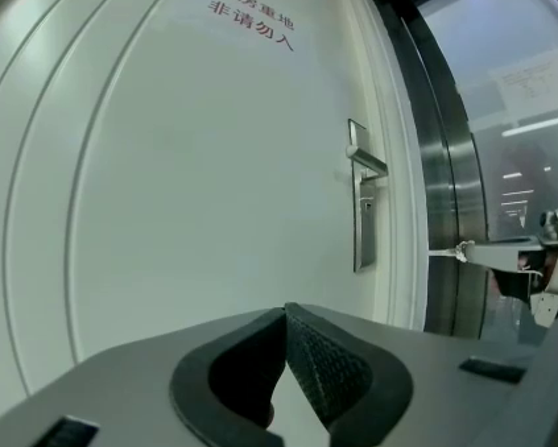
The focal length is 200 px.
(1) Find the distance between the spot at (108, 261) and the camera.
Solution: 167 mm
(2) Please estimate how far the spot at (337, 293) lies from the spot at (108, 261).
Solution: 341 mm
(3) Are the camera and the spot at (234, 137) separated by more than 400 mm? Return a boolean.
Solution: false
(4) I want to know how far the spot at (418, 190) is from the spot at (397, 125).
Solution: 206 mm
